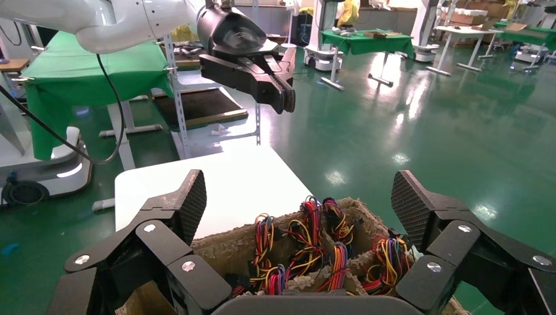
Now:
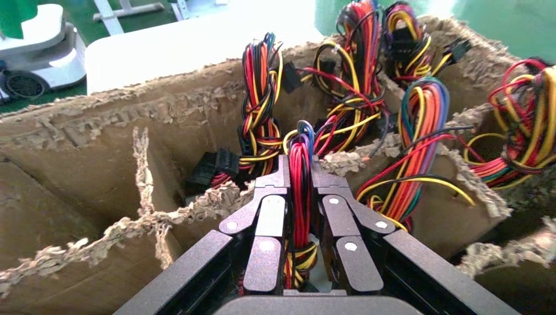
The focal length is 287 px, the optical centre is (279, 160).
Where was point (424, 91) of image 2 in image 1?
[337, 248]
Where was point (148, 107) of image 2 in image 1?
[204, 250]
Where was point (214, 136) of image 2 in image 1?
[232, 263]
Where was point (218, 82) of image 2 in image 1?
[240, 237]
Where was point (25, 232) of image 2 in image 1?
out of view
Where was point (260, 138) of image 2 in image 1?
[261, 268]
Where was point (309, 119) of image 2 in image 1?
[286, 253]
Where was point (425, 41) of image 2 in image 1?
[343, 217]
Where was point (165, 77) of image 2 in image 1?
[215, 235]
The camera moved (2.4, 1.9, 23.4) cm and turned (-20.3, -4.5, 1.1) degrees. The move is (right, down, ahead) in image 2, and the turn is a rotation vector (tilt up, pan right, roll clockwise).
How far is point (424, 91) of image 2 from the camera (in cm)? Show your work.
In image 1: (337, 248)
Lens distortion: small
Corrected for the turn = (337, 248) rotated by (20.3, 4.5, -1.1) degrees = (359, 143)
Parallax in x = 359 − 424 = -65 px
Pixels from centre = 359 − 279 = 80 px
Depth = (focal length × move right − pixels from centre × move ahead) ÷ parallax = (287 × 2.4 − 80 × 23.4) ÷ (-65) = (688.8 − 1872) ÷ (-65) = -1183.2 ÷ (-65) = 18.2 cm
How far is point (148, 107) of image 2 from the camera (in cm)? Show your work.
In image 1: (204, 250)
Lens distortion: small
Corrected for the turn = (204, 250) rotated by (20.3, 4.5, -1.1) degrees = (231, 146)
Parallax in x = 231 − 148 = 83 px
Pixels from centre = 231 − 279 = -48 px
Depth = (focal length × move right − pixels from centre × move ahead) ÷ parallax = (287 × 2.4 − (-48) × 23.4) ÷ 83 = (688.8 − (-1123.2)) ÷ 83 = 1812 ÷ 83 = 21.8 cm
